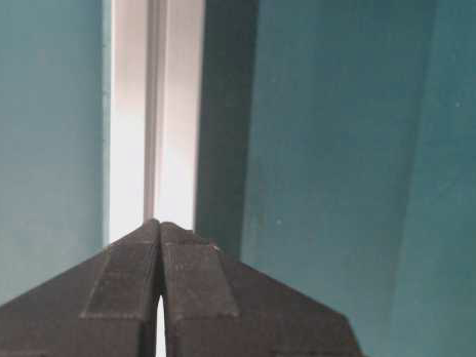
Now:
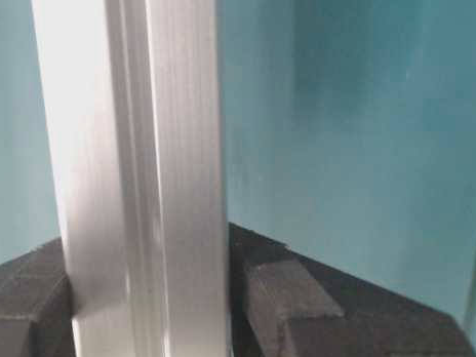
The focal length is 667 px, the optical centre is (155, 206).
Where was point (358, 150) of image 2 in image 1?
[406, 194]
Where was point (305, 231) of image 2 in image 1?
[336, 292]
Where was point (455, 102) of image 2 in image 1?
out of view
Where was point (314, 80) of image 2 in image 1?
[358, 106]
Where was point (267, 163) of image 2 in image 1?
[294, 206]
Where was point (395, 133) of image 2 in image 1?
[453, 176]
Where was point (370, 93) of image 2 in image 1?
[425, 125]
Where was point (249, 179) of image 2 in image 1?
[272, 224]
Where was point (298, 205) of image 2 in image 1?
[329, 260]
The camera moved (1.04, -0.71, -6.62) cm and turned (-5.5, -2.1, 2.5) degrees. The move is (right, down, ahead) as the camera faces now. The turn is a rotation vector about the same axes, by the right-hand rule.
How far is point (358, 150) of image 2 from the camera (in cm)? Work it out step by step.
In image 1: (406, 194)
Lens distortion: small
Without the rotation = (406, 194) rotated by (5.5, 2.1, -2.5) degrees = (434, 117)
Shift in x = 434 - 358 = 76 px
Pixels from centre = 434 - 155 = 279 px
Depth = (focal length · move right - pixels from centre · move ahead) / shift = (667 · 1.04 - 279 · (-6.62)) / 76 = (693.68 - (-1846.98)) / 76 = 2540.66 / 76 = 33.4 cm
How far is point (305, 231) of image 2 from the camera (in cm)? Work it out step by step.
In image 1: (336, 292)
Lens distortion: small
Without the rotation = (336, 292) rotated by (5.5, 2.1, -2.5) degrees = (363, 220)
Shift in x = 363 - 305 = 58 px
Pixels from centre = 363 - 155 = 208 px
Depth = (focal length · move right - pixels from centre · move ahead) / shift = (667 · 1.04 - 208 · (-6.62)) / 58 = (693.68 - (-1376.96)) / 58 = 2070.64 / 58 = 35.7 cm
